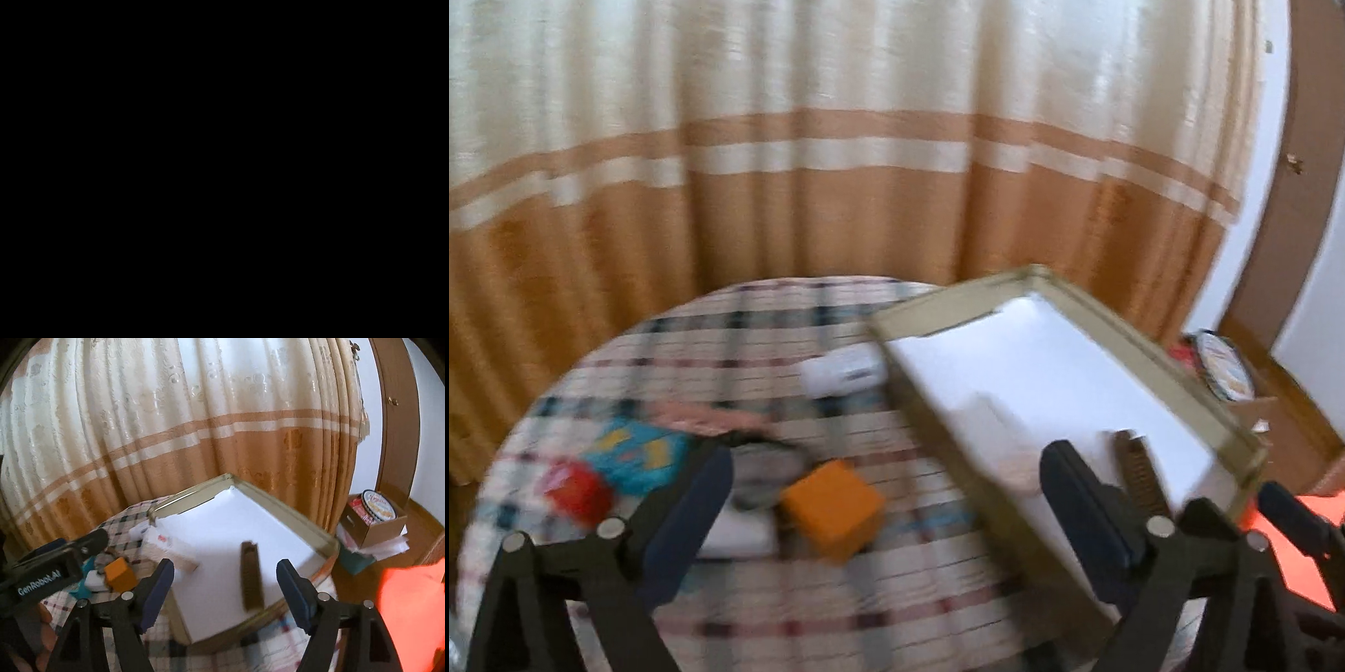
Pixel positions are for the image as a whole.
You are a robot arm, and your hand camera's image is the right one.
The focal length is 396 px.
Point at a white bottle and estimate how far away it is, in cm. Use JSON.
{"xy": [842, 371], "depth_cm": 28.2}
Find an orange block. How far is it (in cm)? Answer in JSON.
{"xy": [832, 507], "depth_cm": 18.6}
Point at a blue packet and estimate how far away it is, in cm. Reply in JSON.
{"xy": [645, 455], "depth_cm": 20.2}
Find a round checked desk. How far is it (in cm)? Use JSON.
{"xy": [793, 617], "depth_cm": 16.6}
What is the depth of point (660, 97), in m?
0.30
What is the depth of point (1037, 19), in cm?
32.7
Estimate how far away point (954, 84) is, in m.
0.34
